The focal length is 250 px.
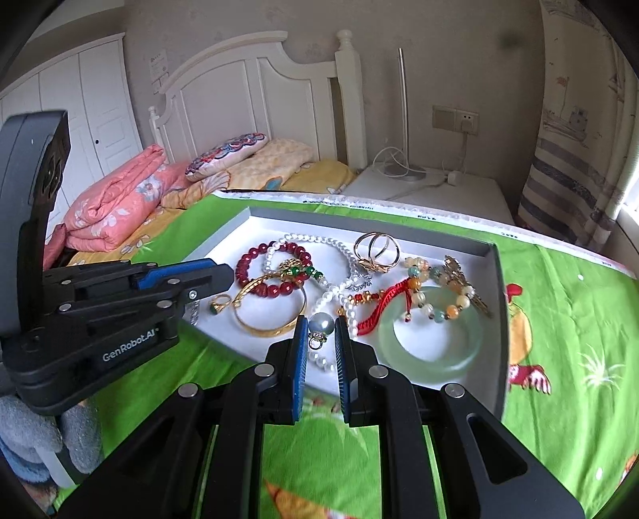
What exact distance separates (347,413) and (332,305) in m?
0.130

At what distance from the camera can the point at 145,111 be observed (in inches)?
51.12

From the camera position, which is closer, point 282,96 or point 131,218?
point 131,218

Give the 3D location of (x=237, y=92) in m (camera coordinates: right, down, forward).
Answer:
(-0.405, -0.827, 0.921)

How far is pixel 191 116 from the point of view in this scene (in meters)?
1.119

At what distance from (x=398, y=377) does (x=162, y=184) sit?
1.219 metres

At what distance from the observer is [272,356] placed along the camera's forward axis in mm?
91

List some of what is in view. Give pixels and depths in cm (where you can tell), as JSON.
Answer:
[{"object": "red knotted cord", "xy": [380, 308]}, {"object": "plain gold bangle", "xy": [272, 323]}, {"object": "green printed cloth", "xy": [559, 319]}, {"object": "grey pearl", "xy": [322, 322], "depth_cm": 12.3}, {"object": "rose-gold crossed ring", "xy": [376, 248]}, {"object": "dark red bead bracelet", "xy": [256, 264]}]

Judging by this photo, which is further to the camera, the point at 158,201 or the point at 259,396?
the point at 158,201

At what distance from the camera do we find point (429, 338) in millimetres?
163

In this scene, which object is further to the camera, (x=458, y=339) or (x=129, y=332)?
(x=458, y=339)

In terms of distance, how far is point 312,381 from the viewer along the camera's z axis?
0.152m

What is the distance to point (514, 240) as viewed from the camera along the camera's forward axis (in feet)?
0.773

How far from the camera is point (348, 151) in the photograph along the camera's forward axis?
90.4 centimetres

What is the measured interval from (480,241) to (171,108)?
1.761m

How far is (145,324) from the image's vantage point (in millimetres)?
73

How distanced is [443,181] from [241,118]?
96.0 centimetres

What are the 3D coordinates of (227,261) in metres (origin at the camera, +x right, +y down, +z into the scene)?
(-0.105, -0.003, 0.261)
